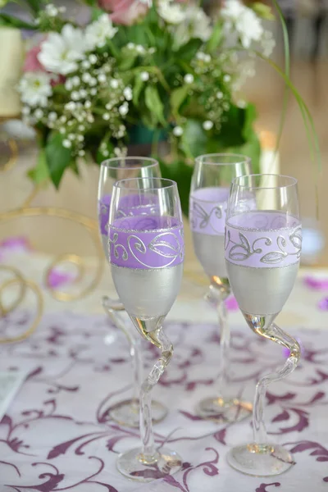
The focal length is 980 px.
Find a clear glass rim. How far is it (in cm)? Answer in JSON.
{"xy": [263, 175], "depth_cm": 73.6}
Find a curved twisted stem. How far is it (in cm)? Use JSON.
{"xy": [146, 394], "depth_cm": 74.3}
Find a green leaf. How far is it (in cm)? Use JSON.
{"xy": [179, 179], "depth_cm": 100.9}
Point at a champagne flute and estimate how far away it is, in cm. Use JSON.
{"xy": [264, 290], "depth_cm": 71.1}
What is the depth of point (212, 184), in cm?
82.8
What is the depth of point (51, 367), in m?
0.919
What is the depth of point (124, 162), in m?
0.825
